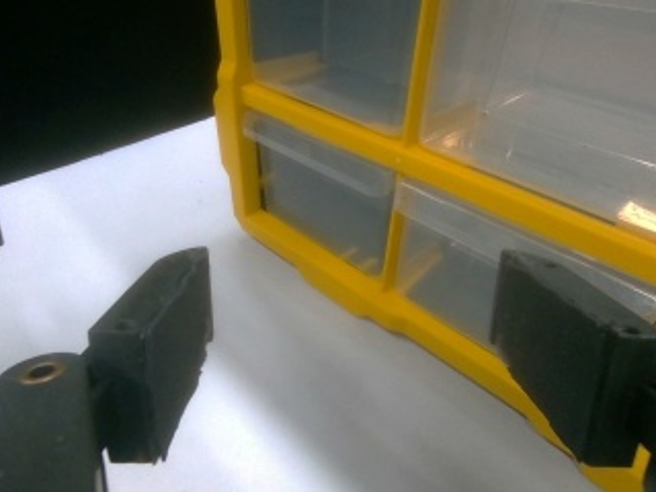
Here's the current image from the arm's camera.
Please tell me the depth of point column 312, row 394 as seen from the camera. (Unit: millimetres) 244 millimetres.
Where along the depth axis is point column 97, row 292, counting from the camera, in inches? 11.7 inches.
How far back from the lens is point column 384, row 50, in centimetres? 21.1 centimetres.
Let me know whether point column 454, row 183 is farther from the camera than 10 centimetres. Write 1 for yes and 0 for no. 1
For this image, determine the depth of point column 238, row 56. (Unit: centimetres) 26.6 centimetres.
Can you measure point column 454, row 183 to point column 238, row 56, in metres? 0.154 metres.
